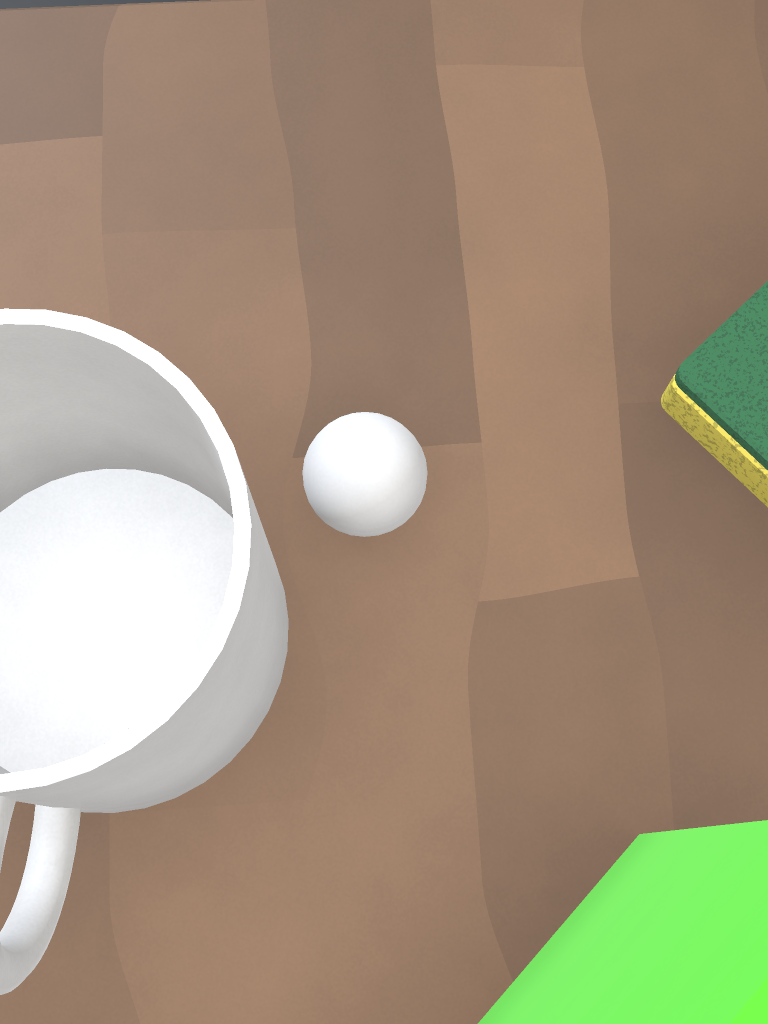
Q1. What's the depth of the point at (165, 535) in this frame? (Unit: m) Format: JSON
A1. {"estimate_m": 0.337}

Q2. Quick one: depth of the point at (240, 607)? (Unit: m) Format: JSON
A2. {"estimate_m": 0.237}

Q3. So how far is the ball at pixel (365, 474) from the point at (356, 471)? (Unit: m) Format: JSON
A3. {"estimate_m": 0.002}

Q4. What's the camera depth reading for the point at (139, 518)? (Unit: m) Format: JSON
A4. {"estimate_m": 0.338}

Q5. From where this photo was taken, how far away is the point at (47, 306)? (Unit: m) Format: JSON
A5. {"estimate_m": 0.356}

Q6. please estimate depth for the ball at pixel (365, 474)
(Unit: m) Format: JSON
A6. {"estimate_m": 0.314}

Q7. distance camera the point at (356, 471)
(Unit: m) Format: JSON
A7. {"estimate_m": 0.314}

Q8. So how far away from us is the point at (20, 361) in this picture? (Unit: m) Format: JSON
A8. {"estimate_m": 0.267}

